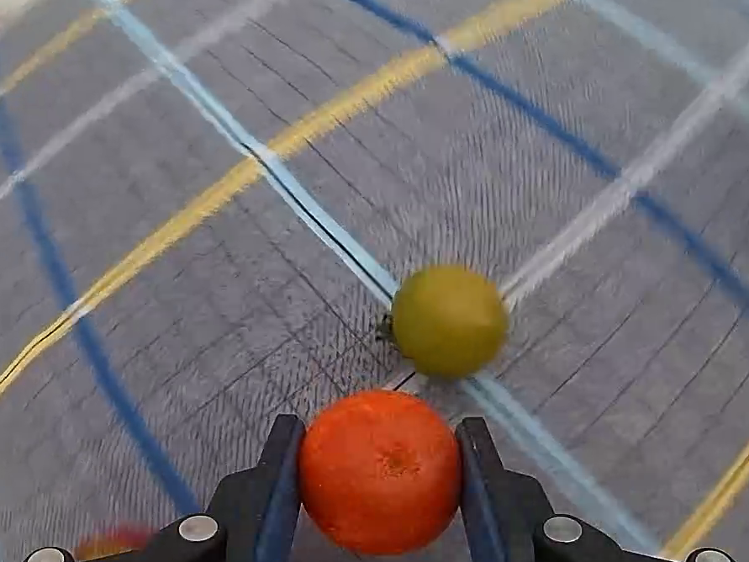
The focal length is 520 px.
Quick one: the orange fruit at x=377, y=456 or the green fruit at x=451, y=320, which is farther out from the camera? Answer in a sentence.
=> Given the green fruit at x=451, y=320 and the orange fruit at x=377, y=456, the farther one from the lens is the green fruit.
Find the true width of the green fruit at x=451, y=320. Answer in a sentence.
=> The estimated width of the green fruit at x=451, y=320 is 35 mm.
